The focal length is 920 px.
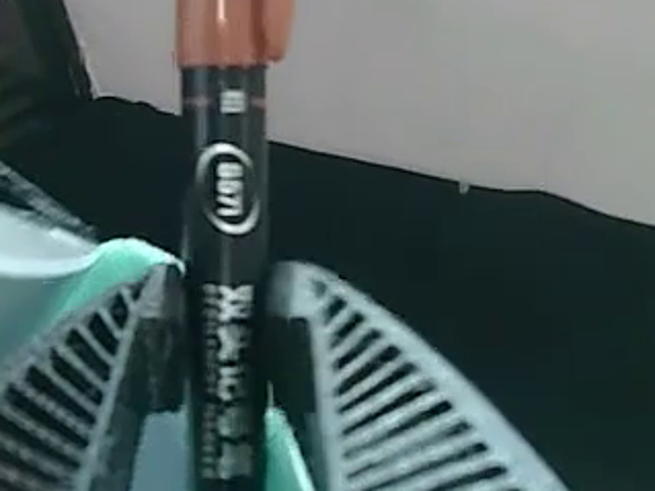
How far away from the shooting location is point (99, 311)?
0.395 ft

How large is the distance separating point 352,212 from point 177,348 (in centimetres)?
38.7

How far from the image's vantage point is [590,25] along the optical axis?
0.415 m

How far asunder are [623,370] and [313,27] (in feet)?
0.812

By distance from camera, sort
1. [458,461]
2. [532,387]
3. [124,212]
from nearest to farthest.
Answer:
[458,461] < [532,387] < [124,212]

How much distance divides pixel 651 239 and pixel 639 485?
0.451ft

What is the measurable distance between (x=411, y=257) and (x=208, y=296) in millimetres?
352

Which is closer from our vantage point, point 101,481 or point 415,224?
point 101,481

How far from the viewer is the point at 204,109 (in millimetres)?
128

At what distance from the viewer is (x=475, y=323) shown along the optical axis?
435 mm

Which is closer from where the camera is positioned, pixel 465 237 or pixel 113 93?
pixel 465 237

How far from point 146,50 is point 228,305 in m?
0.530

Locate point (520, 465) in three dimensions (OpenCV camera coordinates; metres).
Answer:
(0.019, 0.021, 0.094)

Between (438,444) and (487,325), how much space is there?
340mm

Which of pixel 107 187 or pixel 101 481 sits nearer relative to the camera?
pixel 101 481

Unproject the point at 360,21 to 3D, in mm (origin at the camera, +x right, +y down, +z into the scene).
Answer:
(18, -120, 490)

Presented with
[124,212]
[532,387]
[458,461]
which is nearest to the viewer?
[458,461]

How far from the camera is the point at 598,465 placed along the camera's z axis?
366mm

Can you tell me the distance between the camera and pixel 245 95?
0.129m

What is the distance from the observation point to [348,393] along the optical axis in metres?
0.106

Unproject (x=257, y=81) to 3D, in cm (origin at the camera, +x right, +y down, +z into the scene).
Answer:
(-1.0, -2.3, 13.0)

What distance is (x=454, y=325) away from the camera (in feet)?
1.429

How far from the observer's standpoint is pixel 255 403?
0.133 meters
